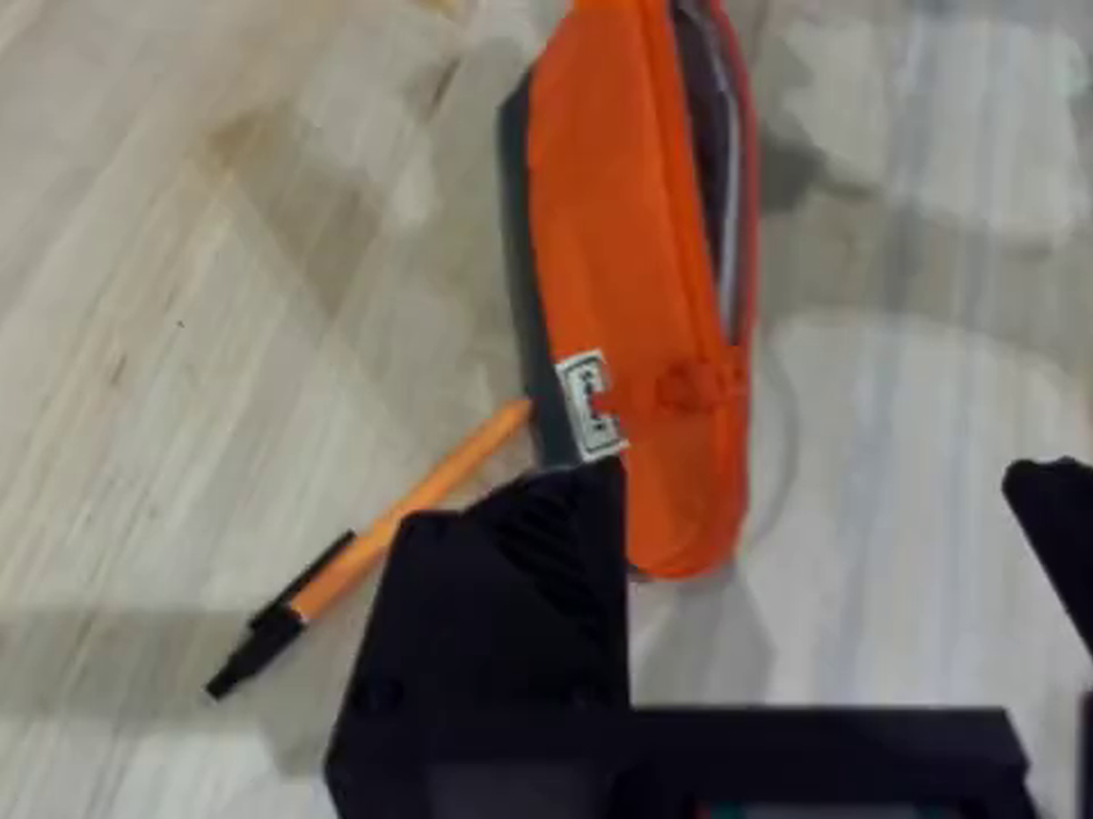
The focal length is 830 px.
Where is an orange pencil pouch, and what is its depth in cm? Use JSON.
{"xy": [629, 162], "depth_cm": 26.9}
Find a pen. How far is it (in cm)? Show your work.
Location: (351, 556)
Edges: (206, 691), (519, 399)
Span in pixels = sqrt((519 - 206)^2 + (691 - 399)^2) = 428 px
Physical span: about 14.2 cm
Distance from the camera = focal length * physical span / span in pixels = 830 * 14.2 / 428 = 27.5 cm
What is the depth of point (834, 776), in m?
0.091
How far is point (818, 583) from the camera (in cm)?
35.8
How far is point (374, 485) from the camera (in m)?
0.297
